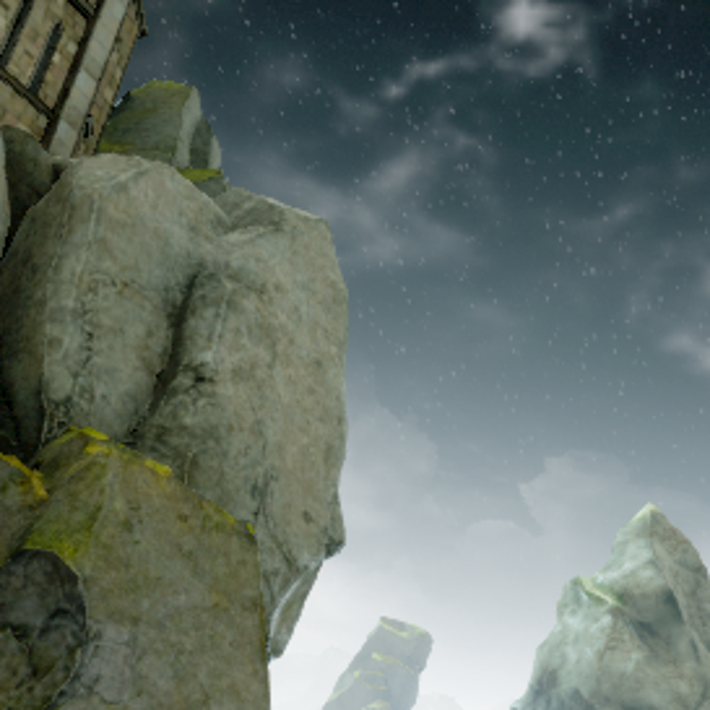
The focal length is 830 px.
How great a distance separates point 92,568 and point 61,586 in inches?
17.3

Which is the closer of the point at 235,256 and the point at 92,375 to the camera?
the point at 92,375

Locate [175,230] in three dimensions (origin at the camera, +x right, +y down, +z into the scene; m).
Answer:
(-3.87, -2.61, 17.26)

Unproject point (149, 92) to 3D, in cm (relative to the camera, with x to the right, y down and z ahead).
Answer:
(-693, -863, 2712)

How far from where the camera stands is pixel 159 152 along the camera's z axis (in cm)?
2482

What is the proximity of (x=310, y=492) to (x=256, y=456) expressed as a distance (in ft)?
6.36

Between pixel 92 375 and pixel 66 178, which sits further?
pixel 66 178

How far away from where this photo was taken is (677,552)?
2485 inches

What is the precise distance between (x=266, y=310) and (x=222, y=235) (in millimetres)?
2142

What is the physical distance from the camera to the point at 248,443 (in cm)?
1651

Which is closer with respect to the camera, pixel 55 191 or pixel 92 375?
pixel 92 375

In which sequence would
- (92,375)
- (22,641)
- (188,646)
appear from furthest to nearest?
(92,375)
(188,646)
(22,641)

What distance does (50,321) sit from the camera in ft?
48.2

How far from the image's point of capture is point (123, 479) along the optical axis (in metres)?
11.6

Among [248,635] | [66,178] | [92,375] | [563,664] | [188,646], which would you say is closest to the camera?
[188,646]

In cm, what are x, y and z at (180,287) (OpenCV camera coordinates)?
(-375, -140, 1716)

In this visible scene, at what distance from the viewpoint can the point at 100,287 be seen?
1535 cm

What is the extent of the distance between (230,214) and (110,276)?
5967mm

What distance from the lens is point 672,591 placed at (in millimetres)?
57404

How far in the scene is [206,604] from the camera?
11.2 meters

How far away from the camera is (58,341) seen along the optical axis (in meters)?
14.7

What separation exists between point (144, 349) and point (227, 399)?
191 centimetres

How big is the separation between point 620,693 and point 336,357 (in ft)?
144
